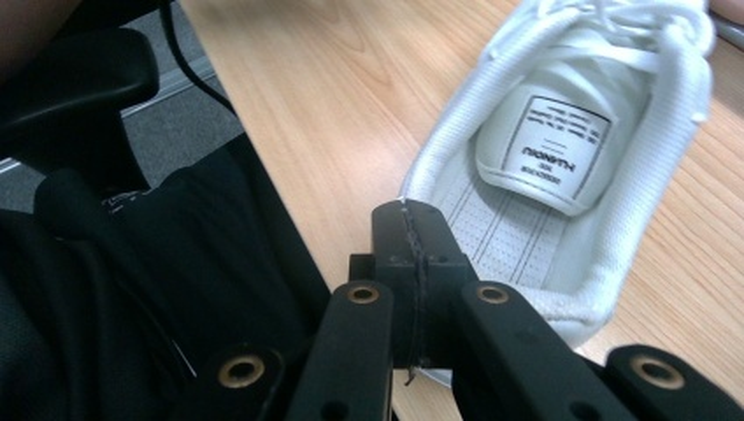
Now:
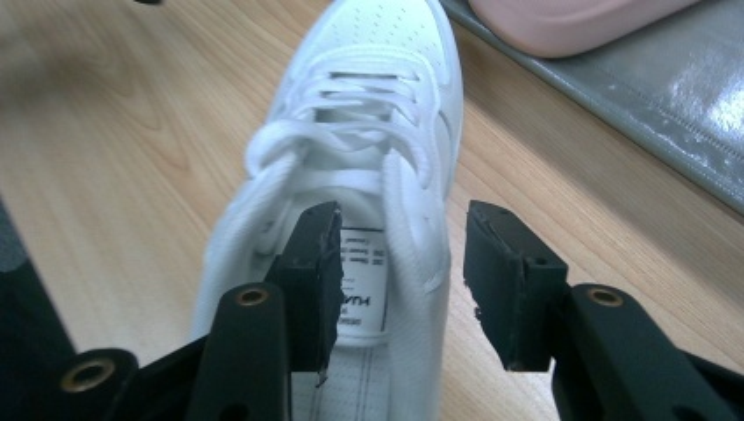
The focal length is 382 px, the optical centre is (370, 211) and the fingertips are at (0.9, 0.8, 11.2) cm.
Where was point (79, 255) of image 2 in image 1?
[291, 139]
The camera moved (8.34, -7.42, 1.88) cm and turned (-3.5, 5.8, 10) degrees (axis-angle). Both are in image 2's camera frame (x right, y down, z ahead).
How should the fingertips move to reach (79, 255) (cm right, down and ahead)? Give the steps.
In image 1: (291, 139)
Lens distortion: small
Corrected for the turn = (291, 139) rotated by (3.5, -5.8, -10) degrees = (235, 131)
Shift in x = 235 − 79 = 156 px
Pixels from centre = 235 − 370 = -135 px
Depth = (focal length × move right − pixels from centre × move ahead) ÷ shift = (382 × 8.34 − (-135) × 1.88) ÷ 156 = (3185.88 − (-253.8)) ÷ 156 = 3439.68 ÷ 156 = 22.0 cm
Right of the camera ≈ -16.9 cm
Down from the camera ≈ 2.6 cm
Offset = (right, down, depth) − fingertips = (-16.9, 2.6, 22.0) − (0.9, 0.8, 11.2) = (-17.8, 1.8, 10.8) cm
If I closed now, would that point be between the fingertips? no
